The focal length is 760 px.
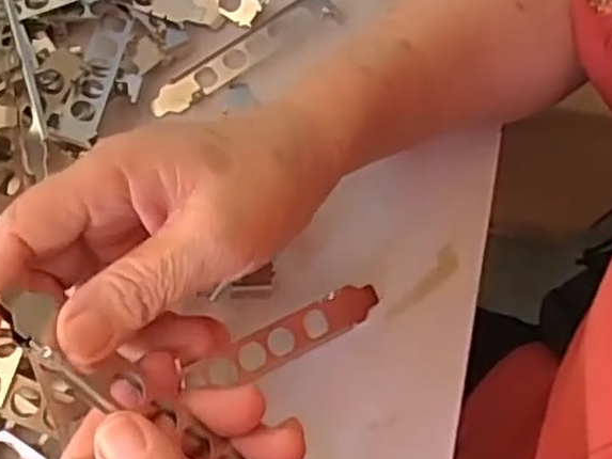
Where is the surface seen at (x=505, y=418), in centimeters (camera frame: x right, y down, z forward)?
(10.2, 9.9, 44.4)

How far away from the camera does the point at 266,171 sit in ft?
0.917

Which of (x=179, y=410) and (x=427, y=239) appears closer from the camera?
(x=179, y=410)

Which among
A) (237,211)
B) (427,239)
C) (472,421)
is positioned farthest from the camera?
(472,421)

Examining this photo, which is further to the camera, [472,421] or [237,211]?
[472,421]

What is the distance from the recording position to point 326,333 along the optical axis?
0.374 metres

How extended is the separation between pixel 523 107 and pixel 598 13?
0.183ft

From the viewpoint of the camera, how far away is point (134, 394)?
10.59 inches

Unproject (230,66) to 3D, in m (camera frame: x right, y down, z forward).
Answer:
(-0.044, -0.091, 0.417)

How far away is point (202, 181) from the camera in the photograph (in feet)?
0.887

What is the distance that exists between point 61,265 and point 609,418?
189 millimetres

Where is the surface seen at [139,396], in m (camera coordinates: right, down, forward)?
(-0.060, 0.058, 0.269)

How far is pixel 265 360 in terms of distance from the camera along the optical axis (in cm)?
35.9

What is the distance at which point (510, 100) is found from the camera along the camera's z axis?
1.305 ft

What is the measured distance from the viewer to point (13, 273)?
0.824ft

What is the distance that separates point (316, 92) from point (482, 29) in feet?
0.316

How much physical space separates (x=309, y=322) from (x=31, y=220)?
15.9cm

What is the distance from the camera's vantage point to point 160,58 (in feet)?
1.333

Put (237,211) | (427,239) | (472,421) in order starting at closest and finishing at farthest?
(237,211) → (427,239) → (472,421)

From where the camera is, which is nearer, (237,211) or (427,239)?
(237,211)

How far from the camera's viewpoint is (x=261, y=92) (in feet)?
1.379

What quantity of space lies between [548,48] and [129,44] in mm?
214

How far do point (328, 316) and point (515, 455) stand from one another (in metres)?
0.134
